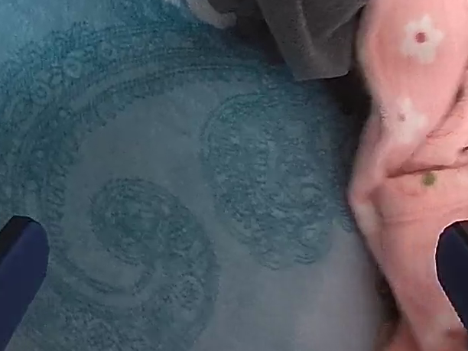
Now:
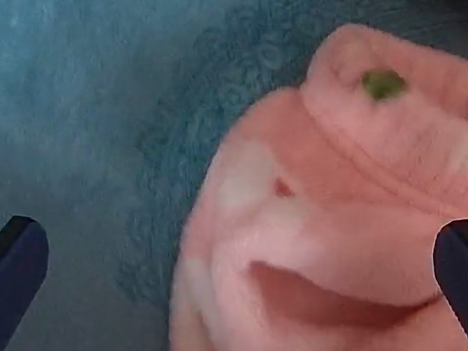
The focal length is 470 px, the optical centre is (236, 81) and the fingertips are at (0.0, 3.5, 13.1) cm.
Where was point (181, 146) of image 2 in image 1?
out of view
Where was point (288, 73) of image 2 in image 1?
[84, 82]
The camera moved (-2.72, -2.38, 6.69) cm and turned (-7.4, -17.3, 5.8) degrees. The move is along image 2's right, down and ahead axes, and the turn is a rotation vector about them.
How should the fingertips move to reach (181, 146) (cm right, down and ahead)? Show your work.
Match in image 1: out of view, so can't triangulate
Estimated depth ≈ 16.1 cm
Right of the camera = (x − centre x) × depth / focal length = (181 − 236) × 16.1 / 470 = -1.9 cm
Down from the camera = (y − centre y) × depth / focal length = (146 − 81) × 16.1 / 470 = 2.2 cm
From the fingertips = (right, down, depth) − fingertips = (-1.9, 2.2, 16.1) − (0.0, 3.5, 13.1) = (-1.9, -1.3, 3.0) cm
Would the fingertips close on that exact spot? no
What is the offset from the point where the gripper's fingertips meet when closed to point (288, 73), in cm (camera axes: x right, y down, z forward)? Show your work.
Match in image 1: (84, 82)
Lens distortion: too large to triangulate
Estimated depth ≈ 18.2 cm
Right of the camera = (x − centre x) × depth / focal length = (288 − 236) × 18.2 / 470 = 2.0 cm
Down from the camera = (y − centre y) × depth / focal length = (73 − 81) × 18.2 / 470 = -0.3 cm
From the fingertips = (right, down, depth) − fingertips = (2.0, -0.3, 18.2) − (0.0, 3.5, 13.1) = (2.0, -3.8, 5.1) cm
Would the fingertips close on that exact spot? no
